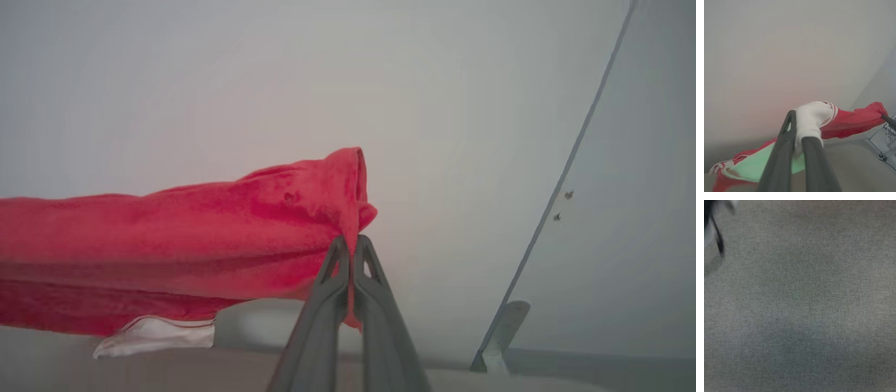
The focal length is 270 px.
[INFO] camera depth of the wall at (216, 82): 0.256 metres.
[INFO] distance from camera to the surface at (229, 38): 0.239 metres.
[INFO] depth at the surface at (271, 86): 0.259 metres.
